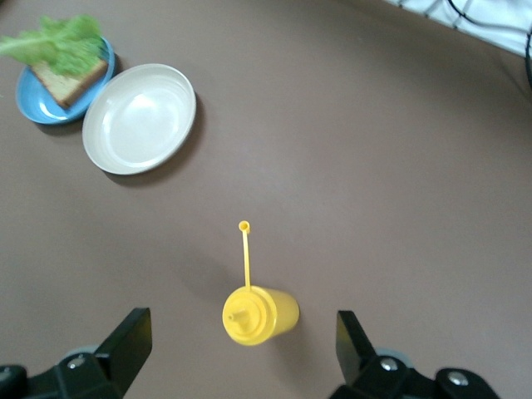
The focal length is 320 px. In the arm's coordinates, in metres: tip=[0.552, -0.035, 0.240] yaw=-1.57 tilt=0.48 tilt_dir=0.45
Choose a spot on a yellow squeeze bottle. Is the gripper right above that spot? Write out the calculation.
Yellow squeeze bottle: at (258, 313)
Where the gripper would land: (302, 310)
Error right in the picture ≈ -0.017 m
Error up in the picture ≈ 0.000 m
Picture right, in the arm's axes = (cos(yaw), sin(yaw)) = (cos(-1.57), sin(-1.57)) = (0.001, -1.000)
Picture up, in the arm's axes = (-sin(yaw), cos(yaw)) = (1.000, 0.001)
Move = error right × picture right + error up × picture up = -0.017 × (0.001, -1.000) + 0.000 × (1.000, 0.001) = (0.000, 0.017) m
New position = tip + move = (0.552, -0.035) + (0.000, 0.017) = (0.552, -0.018) m
Distance to move = √(0.000² + 0.017²) = 0.017 m
Lined up (within 0.02 m)? 0.017 < 0.02, so yes
